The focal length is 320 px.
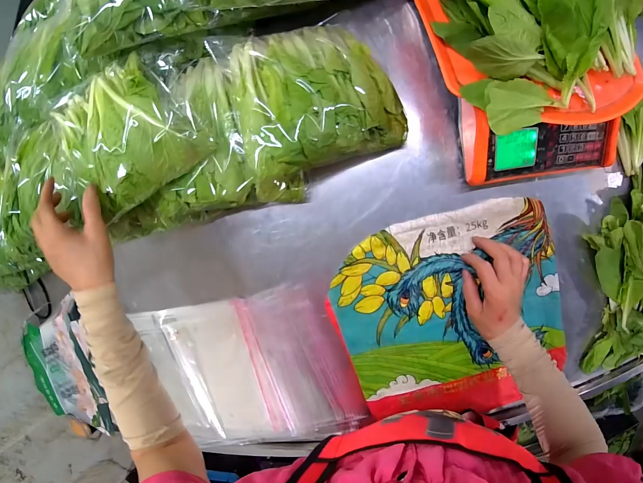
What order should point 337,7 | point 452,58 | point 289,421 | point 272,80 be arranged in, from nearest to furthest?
point 452,58
point 272,80
point 337,7
point 289,421

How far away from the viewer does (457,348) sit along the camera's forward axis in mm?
414

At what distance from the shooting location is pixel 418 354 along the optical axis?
42.3 cm

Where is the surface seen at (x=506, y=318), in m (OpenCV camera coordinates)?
(0.234, 0.094, 0.346)

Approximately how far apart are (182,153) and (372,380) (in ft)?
1.297

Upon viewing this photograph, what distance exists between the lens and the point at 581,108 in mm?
228

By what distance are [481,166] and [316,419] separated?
440 mm

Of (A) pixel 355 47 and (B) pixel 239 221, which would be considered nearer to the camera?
(A) pixel 355 47

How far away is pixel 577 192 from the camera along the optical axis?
1.110ft

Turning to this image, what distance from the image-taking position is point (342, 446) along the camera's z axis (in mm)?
229

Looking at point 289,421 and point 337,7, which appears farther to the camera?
point 289,421

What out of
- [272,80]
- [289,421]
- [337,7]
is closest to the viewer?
[272,80]

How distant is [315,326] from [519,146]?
361 mm

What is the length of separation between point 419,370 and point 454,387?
0.065 meters

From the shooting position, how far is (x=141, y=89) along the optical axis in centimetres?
28.9

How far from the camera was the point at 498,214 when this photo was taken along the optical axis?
14.41 inches

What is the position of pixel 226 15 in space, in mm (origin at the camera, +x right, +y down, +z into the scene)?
(-123, -300, 332)

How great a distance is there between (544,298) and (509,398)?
167mm

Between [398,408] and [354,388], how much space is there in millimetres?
80

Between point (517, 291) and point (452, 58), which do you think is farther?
point (517, 291)

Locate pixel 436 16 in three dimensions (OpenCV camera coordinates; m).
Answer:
(0.113, -0.225, 0.246)

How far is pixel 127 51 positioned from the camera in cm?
30.5

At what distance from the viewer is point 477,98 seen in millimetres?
254
